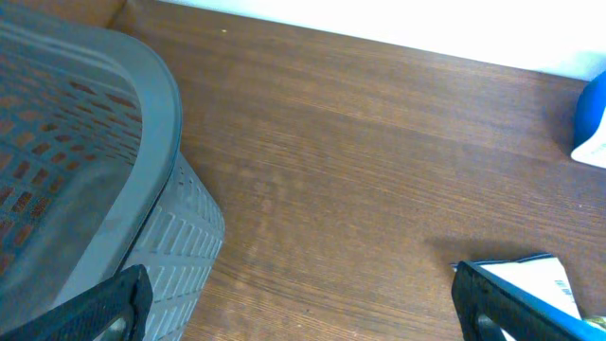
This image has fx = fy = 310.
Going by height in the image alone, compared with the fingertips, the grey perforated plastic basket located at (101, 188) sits higher.
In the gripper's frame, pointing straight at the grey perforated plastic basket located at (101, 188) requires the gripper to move down.
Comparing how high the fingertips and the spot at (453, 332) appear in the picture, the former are higher.
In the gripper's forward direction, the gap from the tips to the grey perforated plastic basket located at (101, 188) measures 289 mm.
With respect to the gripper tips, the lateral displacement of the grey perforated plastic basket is 275 mm left.
